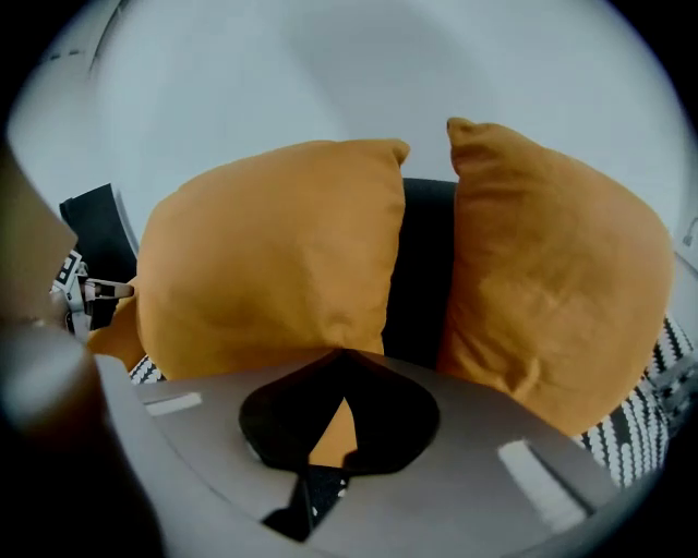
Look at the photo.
So how far away from us is pixel (428,148) in this picture?
A: 20.0cm
B: 5.2cm
C: 39.1cm
D: 10.2cm
=> A
So how far away from us is pixel (273,142) in this picture?
A: 45.6cm
B: 12.2cm
C: 23.6cm
=> C
So how far away from us is pixel (491,347) in this picture?
A: 3.8cm
B: 11.0cm
C: 6.5cm
=> B
So how far away from us is pixel (349,124) in this picture?
A: 10.1cm
B: 20.5cm
=> B
